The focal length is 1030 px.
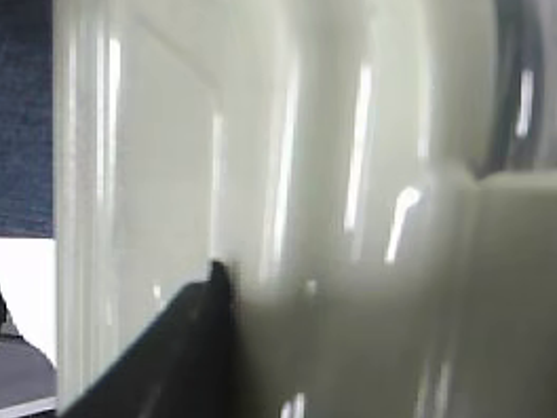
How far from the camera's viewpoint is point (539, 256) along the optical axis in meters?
0.094

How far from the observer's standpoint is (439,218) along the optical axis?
3.57 inches

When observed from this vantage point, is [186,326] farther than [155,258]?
No

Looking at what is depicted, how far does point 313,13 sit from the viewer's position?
0.096 metres

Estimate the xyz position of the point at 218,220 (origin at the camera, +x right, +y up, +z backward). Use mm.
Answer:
(-7, -1, -122)

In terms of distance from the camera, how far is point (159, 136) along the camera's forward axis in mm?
136

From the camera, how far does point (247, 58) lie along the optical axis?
0.107 meters

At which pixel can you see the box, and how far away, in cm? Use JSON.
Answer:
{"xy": [368, 176], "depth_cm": 9.5}

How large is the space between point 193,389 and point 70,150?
75 mm

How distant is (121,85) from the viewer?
143 millimetres

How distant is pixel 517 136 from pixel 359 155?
1.5 cm

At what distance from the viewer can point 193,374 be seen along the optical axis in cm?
9.8

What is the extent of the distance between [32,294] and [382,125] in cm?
37.9

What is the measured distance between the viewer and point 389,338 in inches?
3.85

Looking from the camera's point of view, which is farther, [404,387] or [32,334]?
[32,334]

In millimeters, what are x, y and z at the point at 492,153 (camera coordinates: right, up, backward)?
(19, 5, -90)

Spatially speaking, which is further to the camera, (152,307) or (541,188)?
(152,307)
